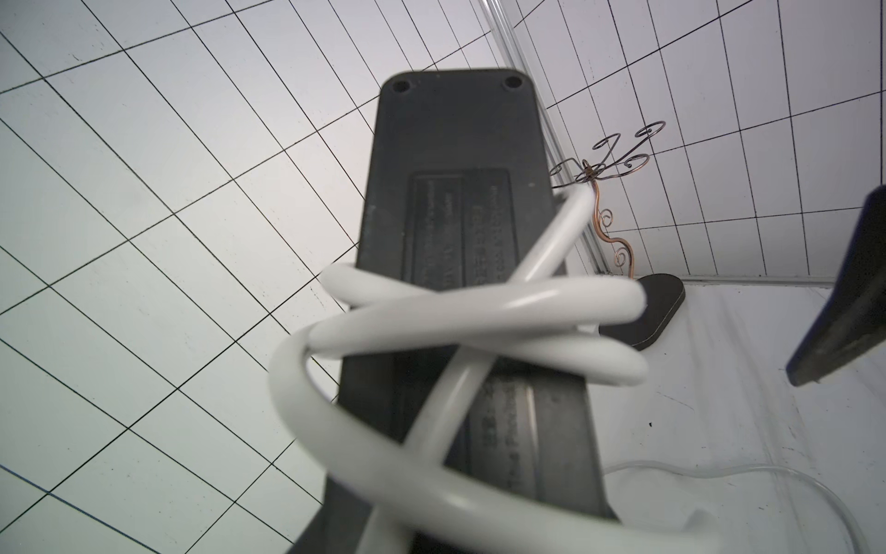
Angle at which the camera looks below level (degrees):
21 deg
